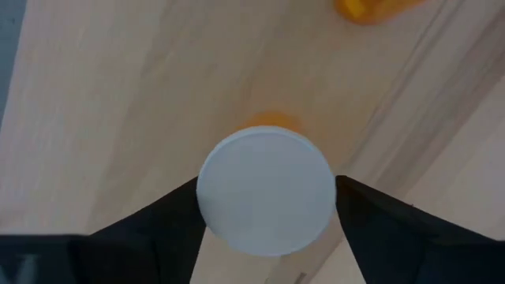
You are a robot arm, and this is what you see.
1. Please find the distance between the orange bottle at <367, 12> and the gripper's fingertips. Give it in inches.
3.6
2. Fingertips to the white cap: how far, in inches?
1.1
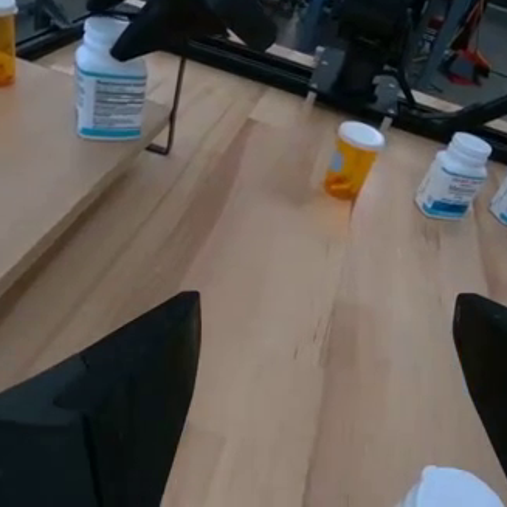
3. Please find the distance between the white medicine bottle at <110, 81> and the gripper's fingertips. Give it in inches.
12.5
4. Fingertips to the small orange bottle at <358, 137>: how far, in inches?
15.6
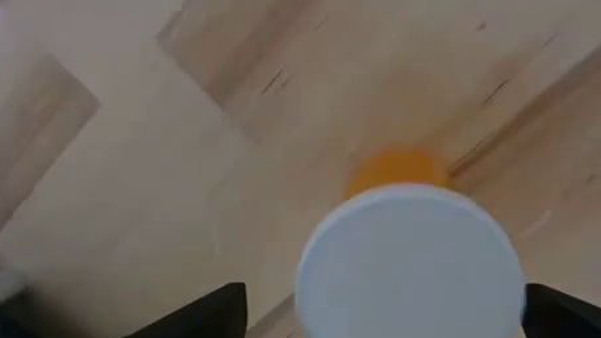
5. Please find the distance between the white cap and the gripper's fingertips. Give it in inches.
1.1
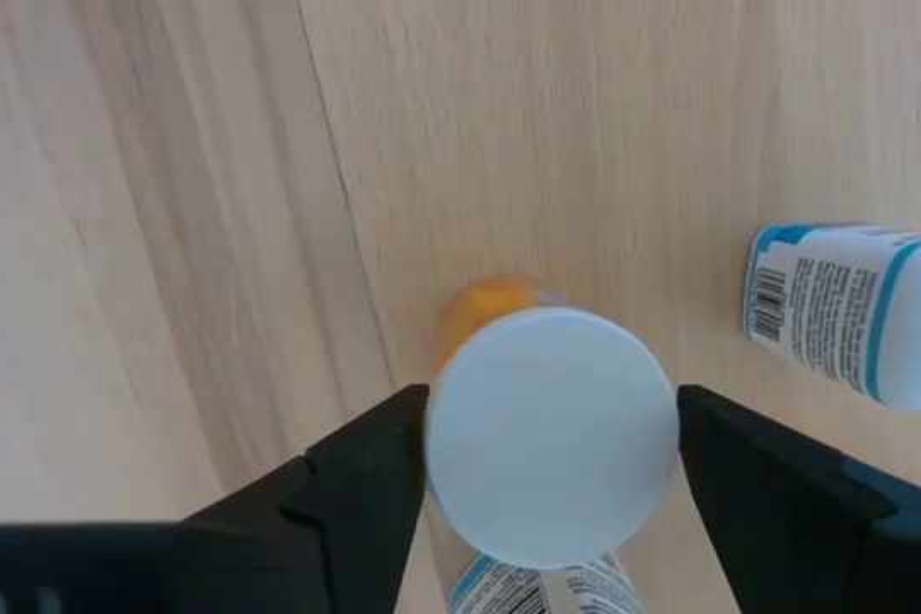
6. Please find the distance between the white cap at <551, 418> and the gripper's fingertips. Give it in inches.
0.8
